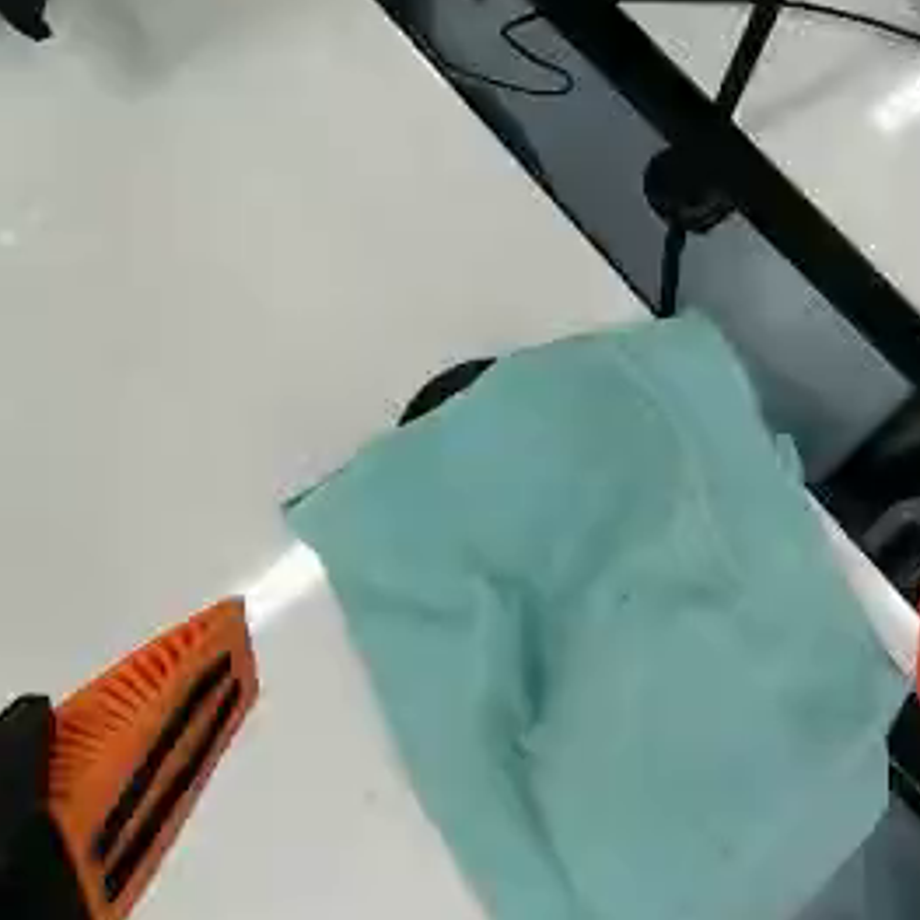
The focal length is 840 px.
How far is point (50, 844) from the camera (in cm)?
11.4
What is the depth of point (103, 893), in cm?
12.4
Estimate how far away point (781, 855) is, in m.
0.318
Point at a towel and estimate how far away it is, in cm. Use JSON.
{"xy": [606, 645], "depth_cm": 31.9}
